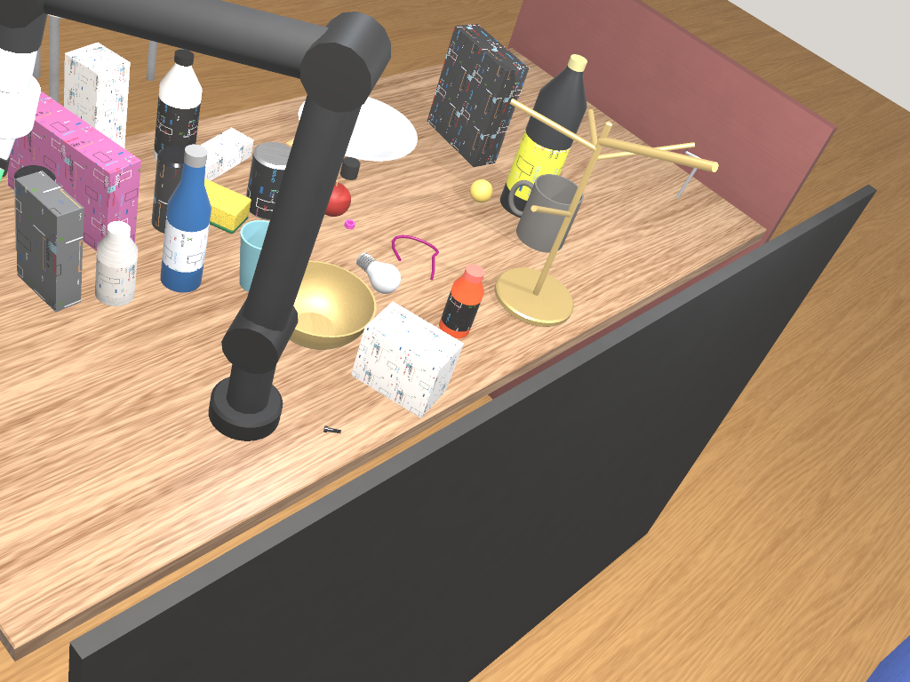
Input: What's the z-distance of the bottle located at column 544, row 140 from the camera? A rough figure will do. Reply in plain English.
Output: Looking through the camera, the bottle located at column 544, row 140 is about 1.8 m away.
Input: The box located at column 476, row 94 and the bulb located at column 379, row 273: which one is nearer to the camera? Reply in plain English.
Output: When the box located at column 476, row 94 and the bulb located at column 379, row 273 are compared by distance to the camera, the closer is the bulb.
Input: please estimate depth for the point at column 69, row 95
A rough figure will do. Reply in plain English.
Output: From the lens, the point at column 69, row 95 is about 1.6 m away.
Input: Between the point at column 646, row 186 and the point at column 19, row 143, what's closest to the camera? Reply in plain English.
Output: The point at column 646, row 186 and the point at column 19, row 143 differ in depth, and the closer of them is the point at column 19, row 143.
